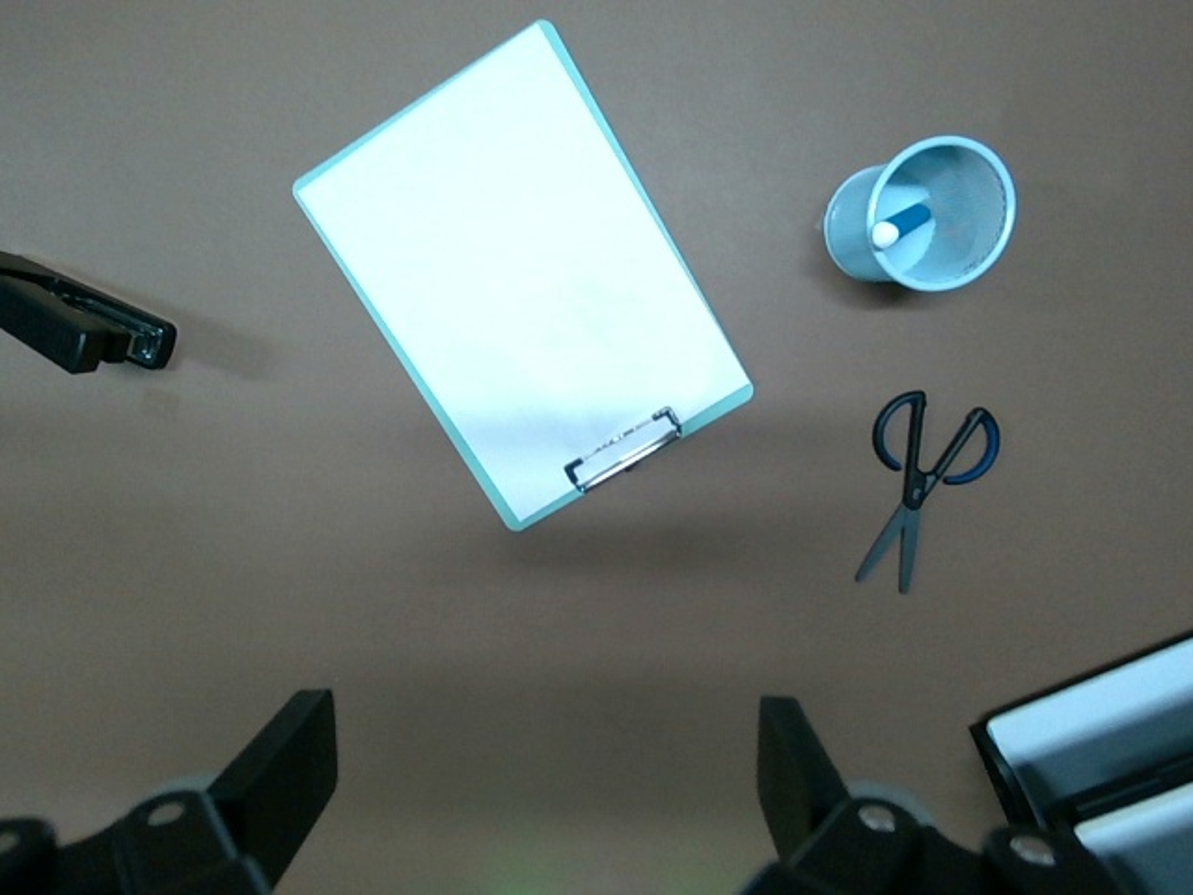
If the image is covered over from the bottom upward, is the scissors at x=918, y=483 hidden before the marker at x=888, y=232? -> yes
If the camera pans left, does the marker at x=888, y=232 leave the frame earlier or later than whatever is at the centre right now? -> earlier
